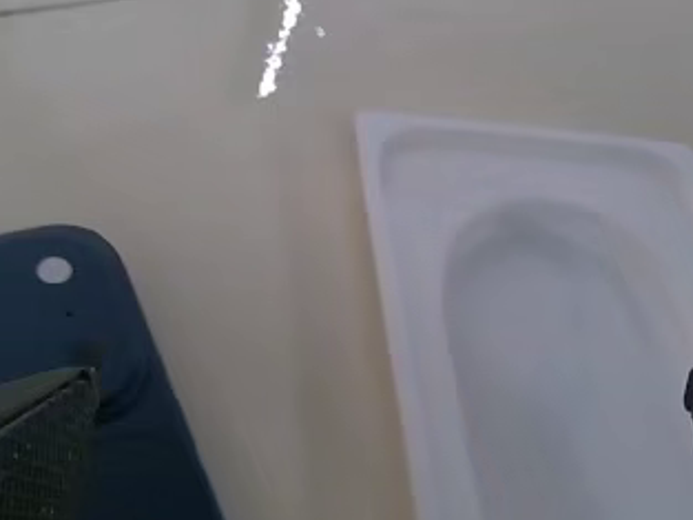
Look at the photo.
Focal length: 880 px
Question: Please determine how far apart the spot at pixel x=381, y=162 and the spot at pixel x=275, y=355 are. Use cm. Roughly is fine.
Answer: ~6cm.

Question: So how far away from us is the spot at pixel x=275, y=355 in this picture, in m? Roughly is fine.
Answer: ~0.18m.

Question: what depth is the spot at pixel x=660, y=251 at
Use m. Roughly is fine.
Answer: ~0.23m.

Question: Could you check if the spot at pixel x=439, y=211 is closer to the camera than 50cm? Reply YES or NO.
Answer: YES.

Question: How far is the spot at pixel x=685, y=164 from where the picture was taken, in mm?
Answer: ~250mm.

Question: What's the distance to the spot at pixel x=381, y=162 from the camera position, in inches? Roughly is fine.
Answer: ~9in.

